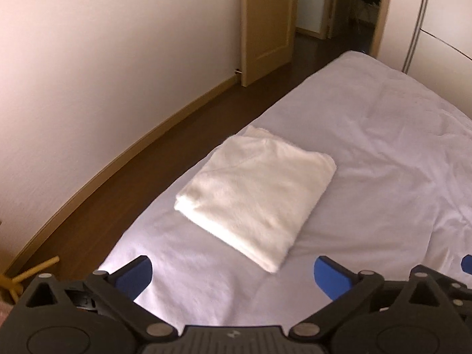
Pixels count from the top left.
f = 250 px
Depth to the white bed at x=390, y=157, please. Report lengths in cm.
About 58.1 centimetres.
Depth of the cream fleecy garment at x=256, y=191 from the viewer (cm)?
About 46.4 centimetres.
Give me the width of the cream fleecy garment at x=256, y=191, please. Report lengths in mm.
About 229 millimetres.
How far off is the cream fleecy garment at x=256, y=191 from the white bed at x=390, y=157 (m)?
About 0.418 metres.
